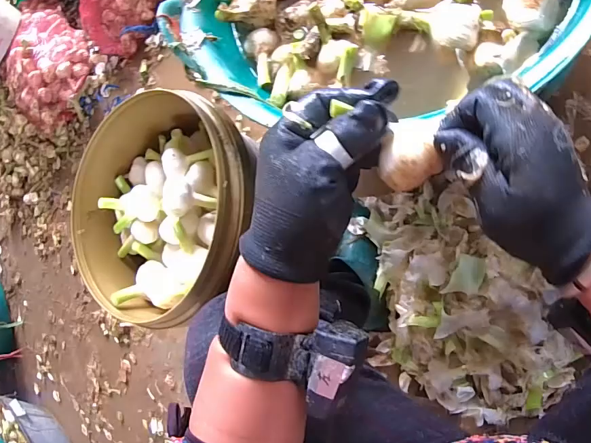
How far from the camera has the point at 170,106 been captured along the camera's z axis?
1.958 ft

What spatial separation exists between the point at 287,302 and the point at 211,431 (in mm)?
115

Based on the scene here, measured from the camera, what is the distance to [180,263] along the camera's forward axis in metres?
0.58

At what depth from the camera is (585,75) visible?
580 millimetres

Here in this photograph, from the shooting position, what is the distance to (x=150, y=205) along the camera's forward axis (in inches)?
22.30

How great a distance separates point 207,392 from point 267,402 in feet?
0.15

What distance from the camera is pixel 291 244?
0.26 m

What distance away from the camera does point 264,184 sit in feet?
0.87

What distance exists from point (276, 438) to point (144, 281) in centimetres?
37.3

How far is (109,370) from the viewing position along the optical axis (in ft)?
3.33

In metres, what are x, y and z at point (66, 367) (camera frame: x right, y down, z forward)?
(-0.730, 0.449, 1.101)

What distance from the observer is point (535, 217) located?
7.24 inches

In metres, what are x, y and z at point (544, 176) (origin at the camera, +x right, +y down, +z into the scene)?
(0.122, -0.021, 0.180)

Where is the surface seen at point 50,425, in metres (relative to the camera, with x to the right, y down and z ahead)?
(-0.810, 0.637, 1.040)

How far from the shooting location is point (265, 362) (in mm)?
268
